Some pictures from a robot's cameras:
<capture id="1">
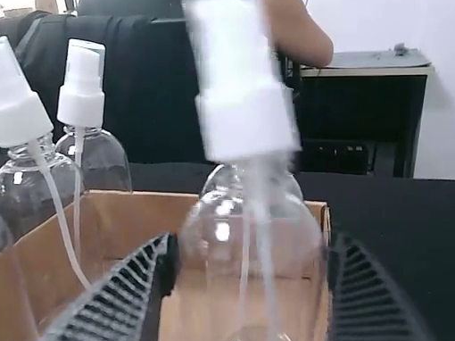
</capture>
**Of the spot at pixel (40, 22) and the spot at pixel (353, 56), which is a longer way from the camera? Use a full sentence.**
Between the spot at pixel (40, 22) and the spot at pixel (353, 56), the greater distance from the camera belongs to the spot at pixel (353, 56).

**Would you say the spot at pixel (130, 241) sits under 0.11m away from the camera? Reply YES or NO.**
NO

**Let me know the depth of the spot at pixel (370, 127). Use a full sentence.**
Relative to the camera, the spot at pixel (370, 127) sits at a depth of 1.57m.

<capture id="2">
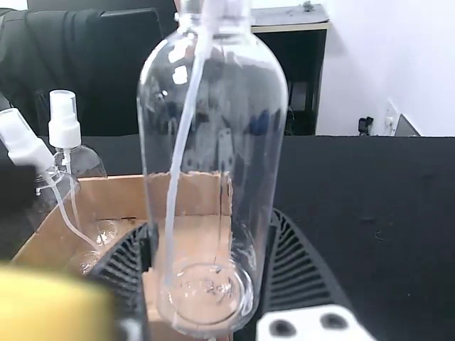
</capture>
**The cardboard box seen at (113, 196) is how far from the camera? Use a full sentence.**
The cardboard box seen at (113, 196) appears at a camera distance of 0.32m.

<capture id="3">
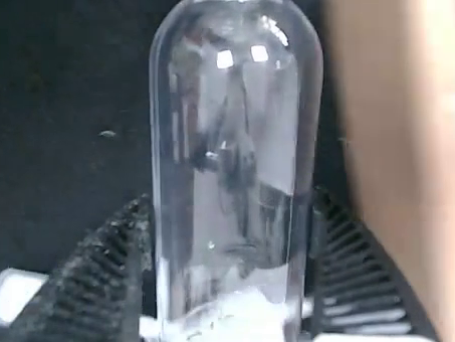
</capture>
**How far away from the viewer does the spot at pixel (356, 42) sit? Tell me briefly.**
The scene depth at the spot at pixel (356, 42) is 0.13m.

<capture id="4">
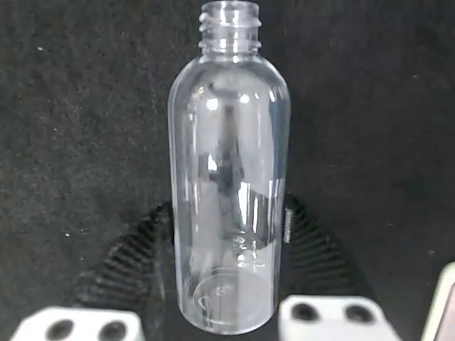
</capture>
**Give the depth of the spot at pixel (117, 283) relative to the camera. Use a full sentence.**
The camera sees the spot at pixel (117, 283) at a depth of 0.09m.

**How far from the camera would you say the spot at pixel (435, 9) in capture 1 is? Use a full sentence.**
The distance between the lens and the spot at pixel (435, 9) in capture 1 is 1.45m.

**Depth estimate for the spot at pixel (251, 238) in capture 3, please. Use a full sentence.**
The image puts the spot at pixel (251, 238) in capture 3 at a depth of 0.14m.

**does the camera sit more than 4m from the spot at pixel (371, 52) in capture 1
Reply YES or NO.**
NO

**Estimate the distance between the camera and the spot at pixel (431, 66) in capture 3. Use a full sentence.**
The depth of the spot at pixel (431, 66) in capture 3 is 0.10m.

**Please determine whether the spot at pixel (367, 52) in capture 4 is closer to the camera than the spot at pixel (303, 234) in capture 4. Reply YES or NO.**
NO

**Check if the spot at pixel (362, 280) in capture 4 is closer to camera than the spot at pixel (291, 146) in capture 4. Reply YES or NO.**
YES

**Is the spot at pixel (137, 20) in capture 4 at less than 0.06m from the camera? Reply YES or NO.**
NO

